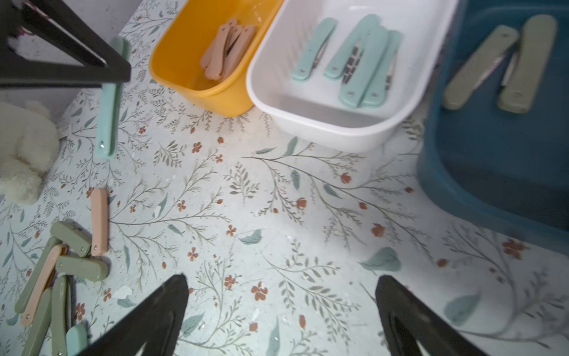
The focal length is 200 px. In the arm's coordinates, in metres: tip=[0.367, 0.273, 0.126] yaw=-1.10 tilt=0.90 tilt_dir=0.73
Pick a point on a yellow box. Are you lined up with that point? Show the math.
Yellow box: at (176, 71)
Going straight down, the gripper lands at: (318, 275)
Offset right in the image ~ -0.197 m
Offset up in the image ~ 0.268 m
Image right, in the arm's axes = (cos(yaw), sin(yaw)) = (cos(-1.10), sin(-1.10)) = (0.454, -0.891)
Image up, in the arm's axes = (-sin(yaw), cos(yaw)) = (0.891, 0.454)
Move = offset right * image right + offset up * image up = -0.197 * (0.454, -0.891) + 0.268 * (0.891, 0.454) = (0.149, 0.297) m
New position = tip + move = (0.367, 0.273) + (0.149, 0.297) = (0.516, 0.570) m
Distance to move = sqrt(0.149**2 + 0.297**2) = 0.332 m
Lined up (within 0.02 m)? 0.332 >= 0.02, so no
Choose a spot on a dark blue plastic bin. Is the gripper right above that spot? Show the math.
Dark blue plastic bin: at (492, 165)
Going straight down, the gripper lands at: (318, 275)
Offset right in the image ~ 0.161 m
Offset up in the image ~ 0.087 m
Image right, in the arm's axes = (cos(yaw), sin(yaw)) = (cos(-1.10), sin(-1.10)) = (0.454, -0.891)
Image up, in the arm's axes = (-sin(yaw), cos(yaw)) = (0.891, 0.454)
Move = offset right * image right + offset up * image up = 0.161 * (0.454, -0.891) + 0.087 * (0.891, 0.454) = (0.151, -0.104) m
New position = tip + move = (0.367, 0.273) + (0.151, -0.104) = (0.518, 0.169) m
Distance to move = sqrt(0.151**2 + (-0.104)**2) = 0.183 m
Lined up (within 0.02 m)? 0.183 >= 0.02, so no
